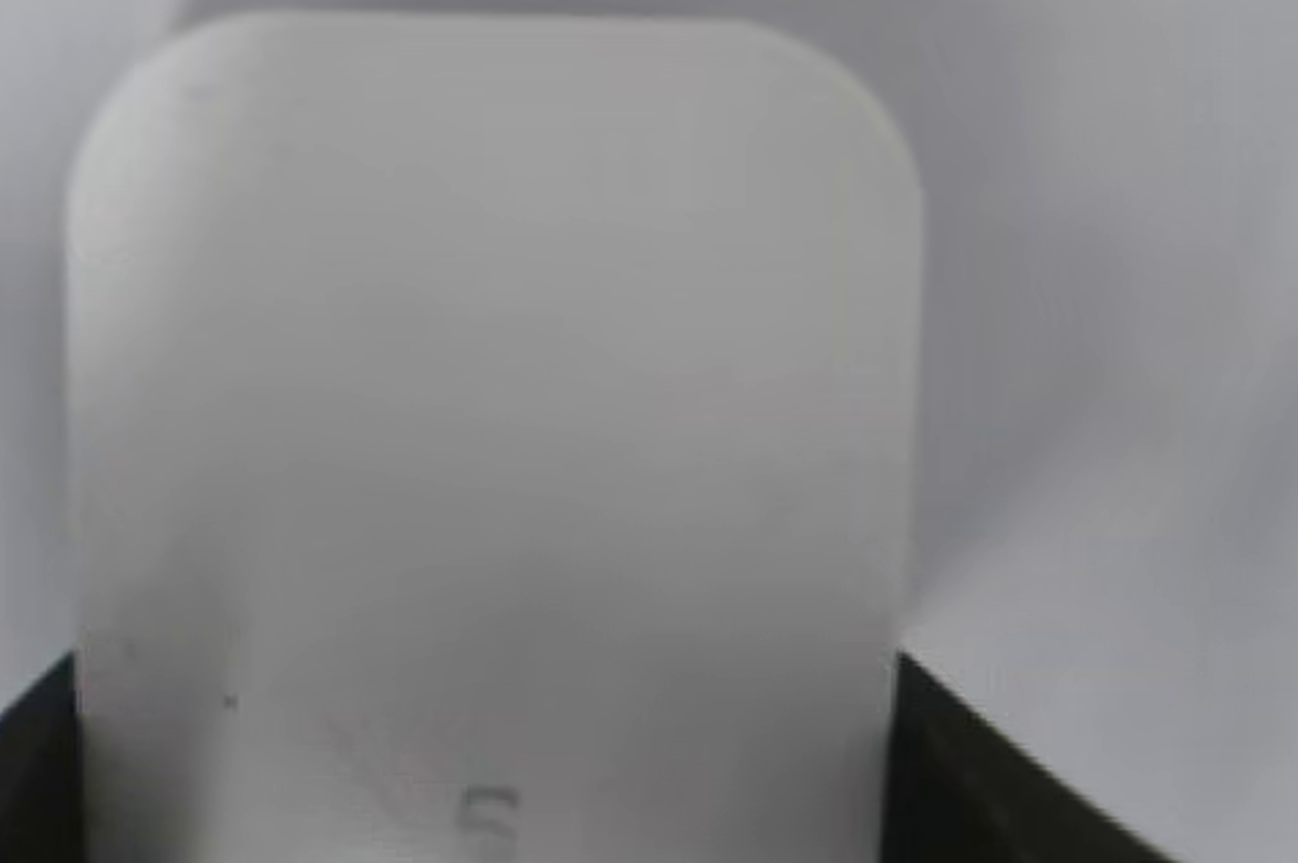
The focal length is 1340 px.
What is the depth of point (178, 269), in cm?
9.7
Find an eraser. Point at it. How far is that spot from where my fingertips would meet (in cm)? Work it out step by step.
Where the fingertips would meet: pixel (477, 725), depth ≈ 12.1 cm
Eraser: pixel (485, 580), depth ≈ 10.2 cm
Ahead = object depth - fingertip depth = 10.2 - 12.1 = -1.9 cm
Right of the fingertips ≈ 0.1 cm
Down from the fingertips ≈ -1.5 cm
Distance = √(ahead² + right² + down²) = √((-1.9)² + 0.1² + (-1.5)²) = 2.4 cm
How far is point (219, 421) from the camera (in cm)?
10.0
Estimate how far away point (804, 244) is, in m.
0.096
